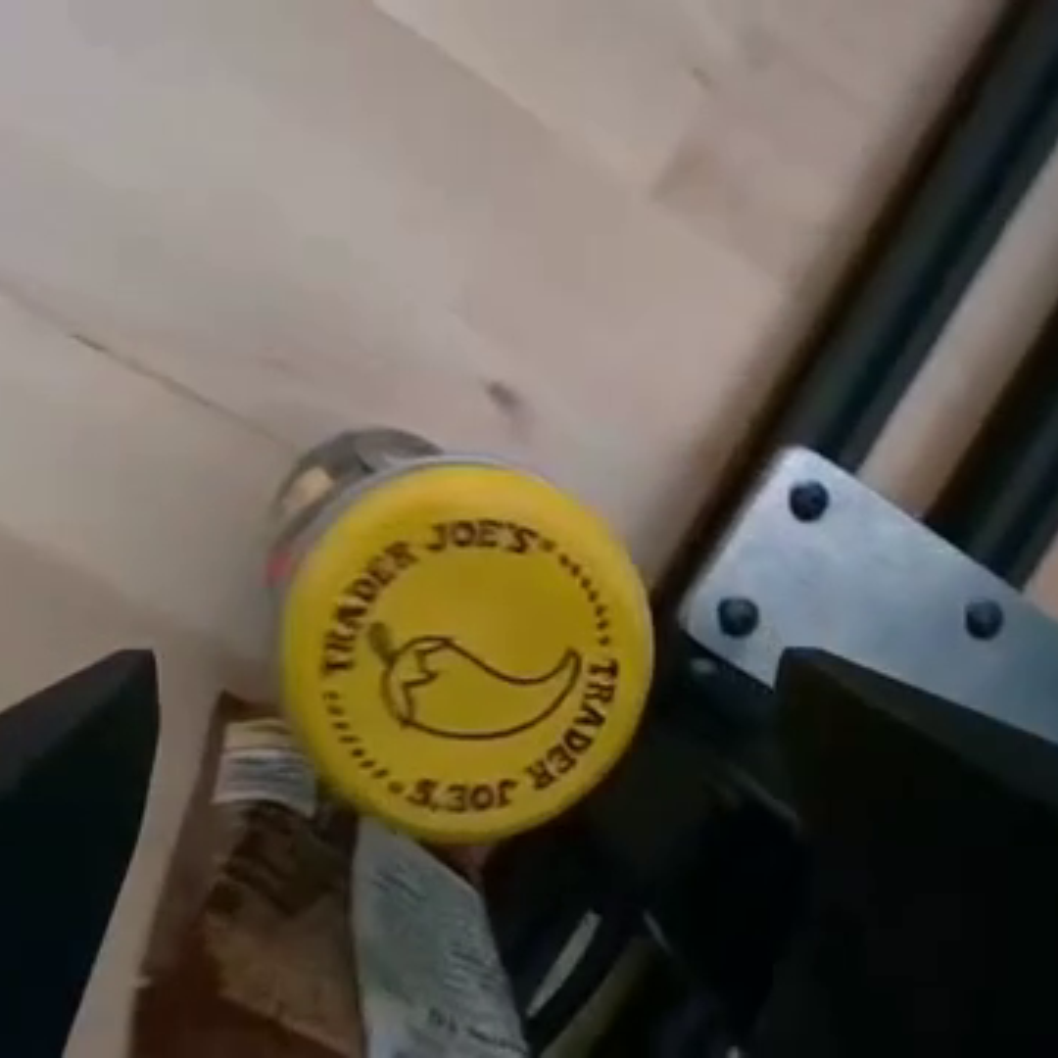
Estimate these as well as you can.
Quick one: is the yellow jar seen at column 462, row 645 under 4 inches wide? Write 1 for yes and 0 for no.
1
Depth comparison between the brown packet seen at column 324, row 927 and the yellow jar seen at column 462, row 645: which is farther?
The brown packet.
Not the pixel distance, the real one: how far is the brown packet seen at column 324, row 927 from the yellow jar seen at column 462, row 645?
About 6.1 centimetres.
